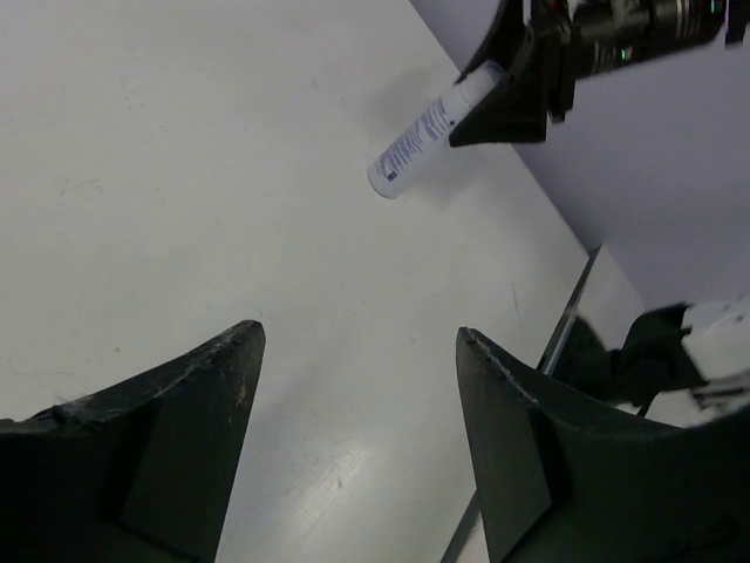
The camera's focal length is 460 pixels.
[INFO] the small white plastic bottle width estimate: 33 millimetres.
[INFO] true length of the small white plastic bottle: 162 millimetres.
